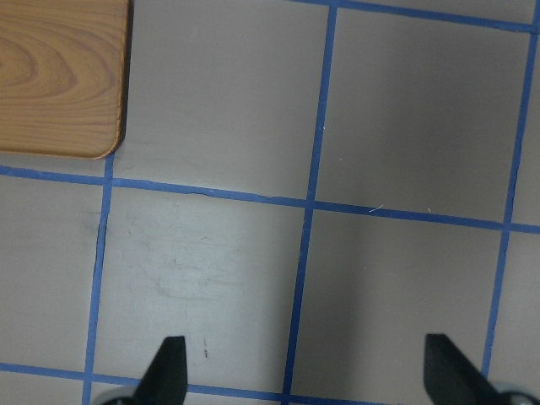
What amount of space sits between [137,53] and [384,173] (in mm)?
325

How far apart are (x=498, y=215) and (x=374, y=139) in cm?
17.8

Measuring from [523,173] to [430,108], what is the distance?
0.14 metres

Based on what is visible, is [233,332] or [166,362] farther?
[233,332]

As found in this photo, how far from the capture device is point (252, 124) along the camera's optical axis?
1.521 feet

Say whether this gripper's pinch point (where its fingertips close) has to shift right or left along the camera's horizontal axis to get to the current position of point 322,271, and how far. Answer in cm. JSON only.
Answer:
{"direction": "right", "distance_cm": 4.7}

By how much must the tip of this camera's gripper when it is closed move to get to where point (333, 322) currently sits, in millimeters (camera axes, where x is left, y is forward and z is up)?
(-61, 315, -89)

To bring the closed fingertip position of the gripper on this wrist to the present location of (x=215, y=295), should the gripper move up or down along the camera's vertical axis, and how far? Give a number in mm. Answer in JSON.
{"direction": "down", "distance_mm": 55}

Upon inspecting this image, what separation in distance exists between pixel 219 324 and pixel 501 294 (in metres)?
0.35

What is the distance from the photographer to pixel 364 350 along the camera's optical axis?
0.48m

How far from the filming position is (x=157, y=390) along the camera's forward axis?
111 millimetres

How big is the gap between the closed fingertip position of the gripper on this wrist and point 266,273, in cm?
31.3

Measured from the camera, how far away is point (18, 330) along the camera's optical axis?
1.539 feet

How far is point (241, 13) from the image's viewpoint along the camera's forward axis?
18.04 inches

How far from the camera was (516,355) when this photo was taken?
0.48 m

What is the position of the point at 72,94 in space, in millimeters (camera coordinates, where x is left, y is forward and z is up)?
(236, 456, 126)

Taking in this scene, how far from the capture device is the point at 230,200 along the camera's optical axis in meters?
0.47

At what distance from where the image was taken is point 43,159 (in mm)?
460

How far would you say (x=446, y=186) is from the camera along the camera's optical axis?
1.544ft

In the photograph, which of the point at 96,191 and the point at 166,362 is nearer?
the point at 166,362

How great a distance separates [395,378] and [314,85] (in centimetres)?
37.0

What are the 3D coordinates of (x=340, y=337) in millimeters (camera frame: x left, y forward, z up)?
(-81, 476, -166)

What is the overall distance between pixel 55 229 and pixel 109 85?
183 mm

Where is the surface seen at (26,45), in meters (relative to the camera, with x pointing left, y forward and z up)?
(0.288, 0.453, 0.182)
